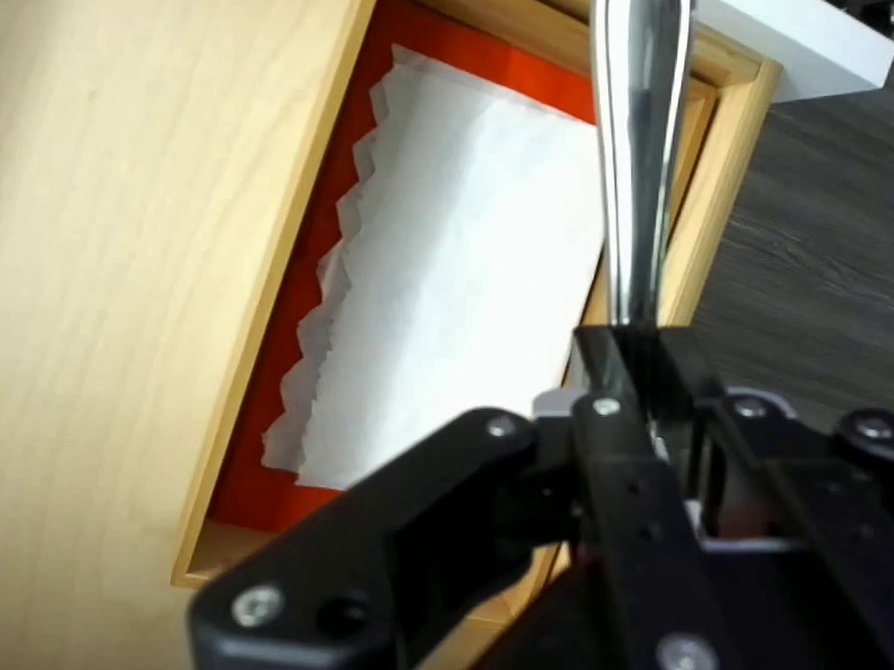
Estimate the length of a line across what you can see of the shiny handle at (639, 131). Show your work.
Real span: about 1.7 cm
Endpoints: (598, 130), (678, 133)
Apparent span = sqrt((678 - 598)^2 + (133 - 130)^2) = 80 px
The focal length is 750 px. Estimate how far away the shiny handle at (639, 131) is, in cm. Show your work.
Distance = focal length * real span / apparent span = 750 * 1.7 / 80 = 15.9 cm
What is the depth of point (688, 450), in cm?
14.7
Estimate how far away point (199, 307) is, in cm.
33.0
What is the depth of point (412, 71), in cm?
32.7
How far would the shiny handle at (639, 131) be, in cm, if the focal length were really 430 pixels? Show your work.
Distance = focal length * real span / apparent span = 430 * 1.7 / 80 = 9.1 cm
